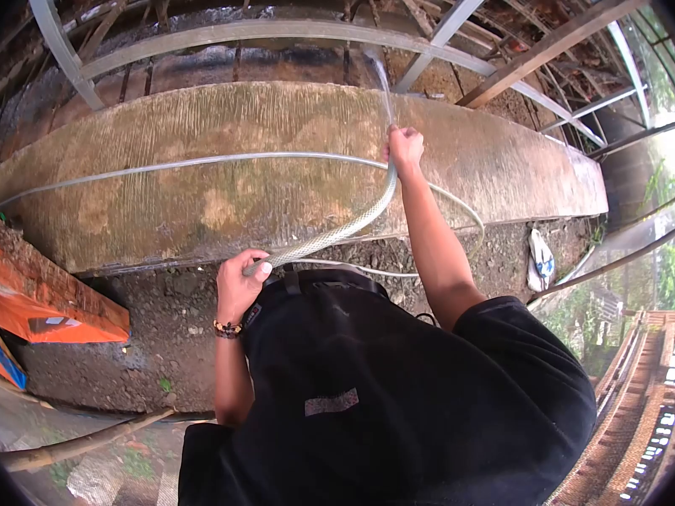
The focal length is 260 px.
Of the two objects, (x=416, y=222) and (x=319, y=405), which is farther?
(x=416, y=222)

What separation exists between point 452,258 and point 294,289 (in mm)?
259

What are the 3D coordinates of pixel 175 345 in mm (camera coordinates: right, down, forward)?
(-875, 506, 1141)

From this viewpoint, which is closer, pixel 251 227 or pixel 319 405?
pixel 319 405

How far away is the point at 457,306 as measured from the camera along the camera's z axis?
309 millimetres

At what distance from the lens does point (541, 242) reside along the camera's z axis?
5.990 feet

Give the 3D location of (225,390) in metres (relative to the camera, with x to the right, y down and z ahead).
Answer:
(-0.185, 0.229, 0.357)

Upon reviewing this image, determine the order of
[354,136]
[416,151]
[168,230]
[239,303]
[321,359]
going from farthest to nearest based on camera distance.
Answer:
1. [354,136]
2. [168,230]
3. [416,151]
4. [239,303]
5. [321,359]

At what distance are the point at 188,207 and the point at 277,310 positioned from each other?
604mm

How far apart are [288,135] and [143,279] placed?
1.054 metres

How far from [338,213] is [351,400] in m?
0.778

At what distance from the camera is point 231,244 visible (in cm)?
81.7

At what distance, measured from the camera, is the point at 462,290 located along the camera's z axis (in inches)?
12.90

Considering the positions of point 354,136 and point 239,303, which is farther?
point 354,136

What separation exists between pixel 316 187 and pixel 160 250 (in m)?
0.604

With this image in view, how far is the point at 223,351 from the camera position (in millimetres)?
375

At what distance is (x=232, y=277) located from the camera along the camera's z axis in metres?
0.391

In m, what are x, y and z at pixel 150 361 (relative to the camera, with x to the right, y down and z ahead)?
(-1.042, 0.617, 1.075)

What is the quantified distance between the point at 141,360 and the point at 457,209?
1847 mm

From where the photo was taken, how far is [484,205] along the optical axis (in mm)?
1129

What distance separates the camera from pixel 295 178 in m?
0.886

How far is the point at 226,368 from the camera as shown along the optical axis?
1.213 feet

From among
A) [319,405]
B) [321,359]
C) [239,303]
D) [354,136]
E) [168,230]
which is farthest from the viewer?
[354,136]
